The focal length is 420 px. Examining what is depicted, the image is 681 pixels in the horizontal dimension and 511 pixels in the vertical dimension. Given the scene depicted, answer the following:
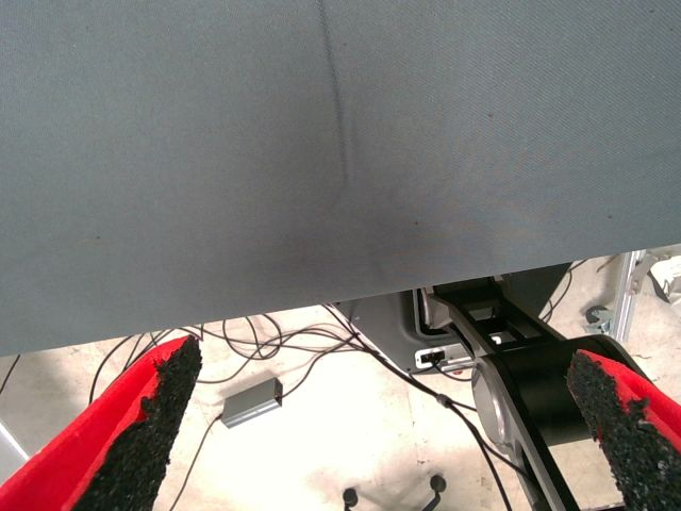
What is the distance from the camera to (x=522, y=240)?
0.228m

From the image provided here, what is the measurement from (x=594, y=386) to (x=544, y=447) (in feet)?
1.337

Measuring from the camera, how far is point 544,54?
18.4cm

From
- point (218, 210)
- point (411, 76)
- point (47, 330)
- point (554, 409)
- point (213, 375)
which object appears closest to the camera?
point (411, 76)

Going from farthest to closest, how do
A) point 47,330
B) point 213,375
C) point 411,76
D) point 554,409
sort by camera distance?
point 213,375 > point 554,409 > point 47,330 > point 411,76

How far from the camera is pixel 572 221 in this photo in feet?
0.741

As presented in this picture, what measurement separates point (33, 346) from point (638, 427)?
0.278 m

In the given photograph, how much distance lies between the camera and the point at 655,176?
0.713 feet

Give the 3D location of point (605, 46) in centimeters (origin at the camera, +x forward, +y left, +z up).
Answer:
(18.4, -11.6, 9.6)

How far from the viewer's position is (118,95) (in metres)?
0.175

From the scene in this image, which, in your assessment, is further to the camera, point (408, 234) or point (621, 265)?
point (621, 265)

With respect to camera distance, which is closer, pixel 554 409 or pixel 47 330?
pixel 47 330

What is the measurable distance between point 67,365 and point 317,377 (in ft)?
2.641

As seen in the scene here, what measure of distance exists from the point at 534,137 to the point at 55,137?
222 millimetres

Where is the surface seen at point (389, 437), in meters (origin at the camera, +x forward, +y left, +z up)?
(1.595, -0.163, -0.686)

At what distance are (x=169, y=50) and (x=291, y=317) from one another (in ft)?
3.876

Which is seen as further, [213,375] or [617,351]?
[213,375]

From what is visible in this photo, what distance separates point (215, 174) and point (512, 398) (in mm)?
430

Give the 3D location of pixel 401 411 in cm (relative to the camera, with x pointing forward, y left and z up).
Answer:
(153.7, -20.1, -56.4)

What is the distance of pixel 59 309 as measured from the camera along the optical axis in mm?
221

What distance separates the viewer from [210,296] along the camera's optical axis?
22.6cm

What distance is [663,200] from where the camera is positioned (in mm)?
225

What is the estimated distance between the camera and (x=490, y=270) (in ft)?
0.772
